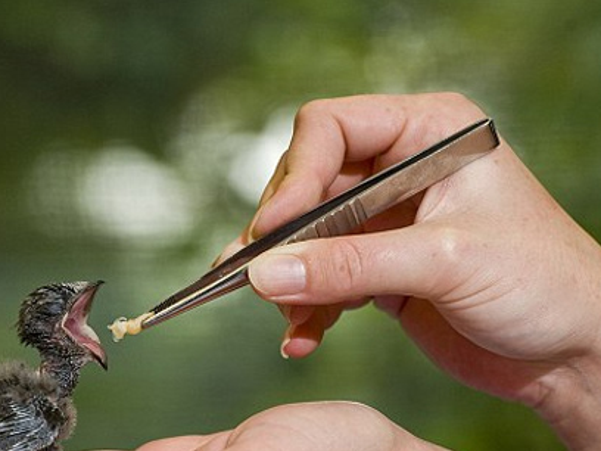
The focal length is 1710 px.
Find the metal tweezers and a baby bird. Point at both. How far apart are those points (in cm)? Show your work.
Metal tweezers: pixel (339, 214), depth ≈ 51.9 cm
Baby bird: pixel (11, 397), depth ≈ 51.6 cm
Offset across the image ≈ 11.4 cm
Depth offset = 51.9 - 51.6 = 0.3 cm
Total distance = sqrt(offset across the image^2 + depth offset^2) = sqrt(11.4^2 + 0.3^2) = 11.4 cm
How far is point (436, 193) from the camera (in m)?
0.543
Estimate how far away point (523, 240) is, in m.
0.531
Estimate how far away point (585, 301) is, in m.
0.541
